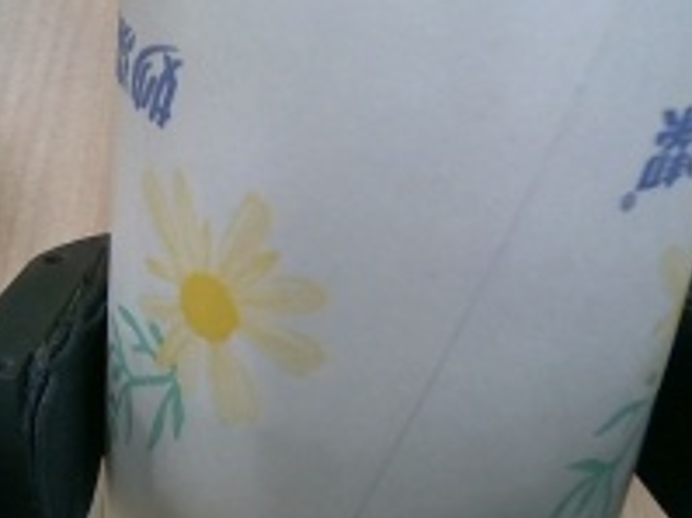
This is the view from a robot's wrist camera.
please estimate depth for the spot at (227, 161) 0.061 metres
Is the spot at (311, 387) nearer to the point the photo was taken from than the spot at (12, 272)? yes
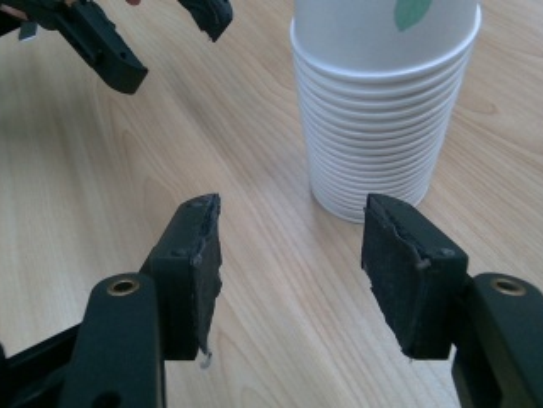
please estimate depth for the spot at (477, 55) 0.276 metres
